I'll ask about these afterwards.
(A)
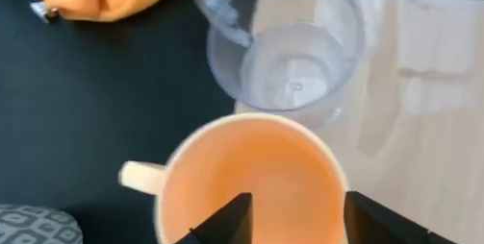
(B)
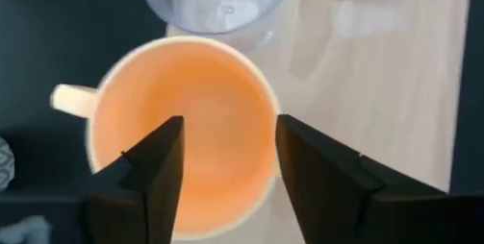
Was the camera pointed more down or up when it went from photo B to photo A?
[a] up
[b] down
a

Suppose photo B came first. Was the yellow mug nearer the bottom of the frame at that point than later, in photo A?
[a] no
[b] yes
a

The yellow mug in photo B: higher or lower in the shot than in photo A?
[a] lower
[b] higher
b

